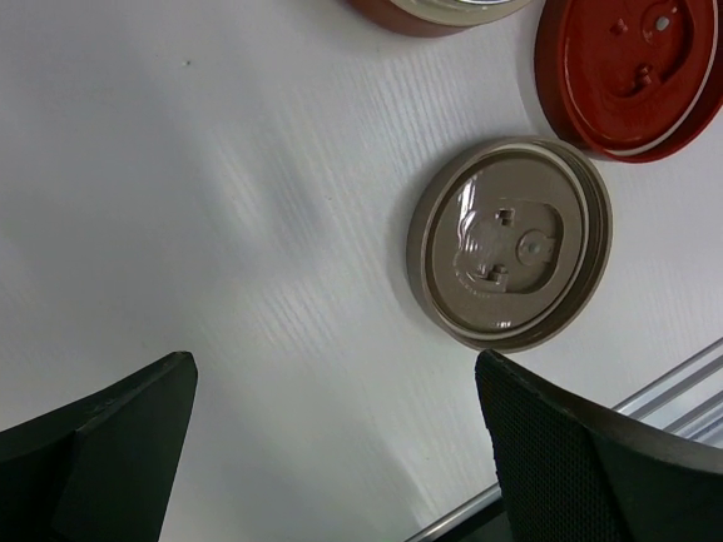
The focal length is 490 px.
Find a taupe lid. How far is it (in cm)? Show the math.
Position in the image: (510, 237)
Edges: (509, 139), (509, 349)
Span in the image = 349 - 139 = 210 px
Real span ≈ 11.5 cm
Depth = focal length × real span / span in the image = 490 × 11.5 / 210 = 26.8 cm
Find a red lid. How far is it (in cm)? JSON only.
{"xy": [629, 69], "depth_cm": 25.8}
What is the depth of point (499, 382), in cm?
12.9
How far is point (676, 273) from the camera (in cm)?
31.3
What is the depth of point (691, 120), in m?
0.27
